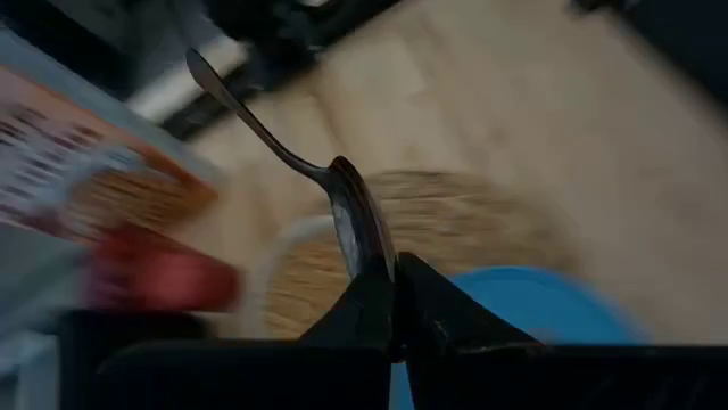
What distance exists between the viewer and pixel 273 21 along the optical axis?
1.727ft

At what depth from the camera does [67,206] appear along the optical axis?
476mm

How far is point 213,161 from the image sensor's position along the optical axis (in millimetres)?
592

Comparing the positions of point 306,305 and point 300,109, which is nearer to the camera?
point 306,305

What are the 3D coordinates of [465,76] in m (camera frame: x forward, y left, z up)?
(0.449, -0.122, 0.161)

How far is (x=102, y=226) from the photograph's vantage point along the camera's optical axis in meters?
0.52

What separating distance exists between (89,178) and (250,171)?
7.80 inches

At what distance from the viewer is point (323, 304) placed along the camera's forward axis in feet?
1.09

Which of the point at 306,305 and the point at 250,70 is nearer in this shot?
the point at 306,305

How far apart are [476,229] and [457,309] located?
1.026 ft

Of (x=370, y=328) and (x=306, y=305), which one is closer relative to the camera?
(x=370, y=328)

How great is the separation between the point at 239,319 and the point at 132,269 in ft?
0.45

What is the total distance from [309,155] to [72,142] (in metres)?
0.27

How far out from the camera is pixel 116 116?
0.43 m

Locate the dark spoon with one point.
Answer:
[362, 220]

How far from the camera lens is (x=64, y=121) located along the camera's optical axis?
1.289 feet

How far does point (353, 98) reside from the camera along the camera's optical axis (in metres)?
0.51

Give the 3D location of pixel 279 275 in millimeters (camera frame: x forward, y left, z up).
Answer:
(362, 86, -65)
